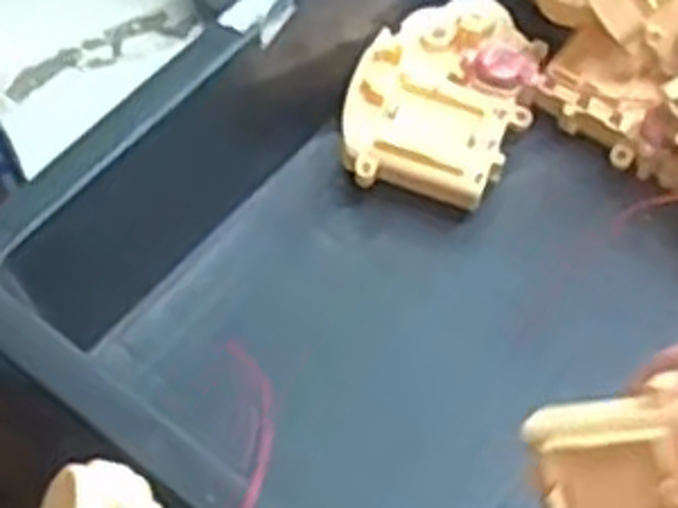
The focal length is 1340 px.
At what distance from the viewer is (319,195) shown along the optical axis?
1.857 ft

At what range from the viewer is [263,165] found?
0.566 meters

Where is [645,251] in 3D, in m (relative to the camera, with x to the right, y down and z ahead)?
(0.128, -0.001, 0.553)

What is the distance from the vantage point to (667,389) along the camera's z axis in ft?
1.283

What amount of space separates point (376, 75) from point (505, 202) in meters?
0.076

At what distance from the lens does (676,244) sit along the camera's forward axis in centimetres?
55.3

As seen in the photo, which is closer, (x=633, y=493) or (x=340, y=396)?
(x=633, y=493)

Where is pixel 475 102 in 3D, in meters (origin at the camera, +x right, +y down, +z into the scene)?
(0.058, -0.064, 0.560)

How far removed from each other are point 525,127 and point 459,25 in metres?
0.052

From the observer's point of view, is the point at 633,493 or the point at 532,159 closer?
the point at 633,493

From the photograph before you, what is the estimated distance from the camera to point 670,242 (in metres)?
0.554

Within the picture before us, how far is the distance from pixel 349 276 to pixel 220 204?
61 millimetres

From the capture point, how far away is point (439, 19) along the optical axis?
1.892 feet

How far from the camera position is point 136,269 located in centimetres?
54.2

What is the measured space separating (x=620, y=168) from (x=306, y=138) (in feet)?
0.441

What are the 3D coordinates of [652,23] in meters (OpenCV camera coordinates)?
(0.128, -0.095, 0.541)

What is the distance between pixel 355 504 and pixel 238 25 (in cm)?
18.6

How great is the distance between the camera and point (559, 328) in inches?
21.37

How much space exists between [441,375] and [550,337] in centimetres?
4.7

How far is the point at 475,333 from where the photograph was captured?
54.5 cm
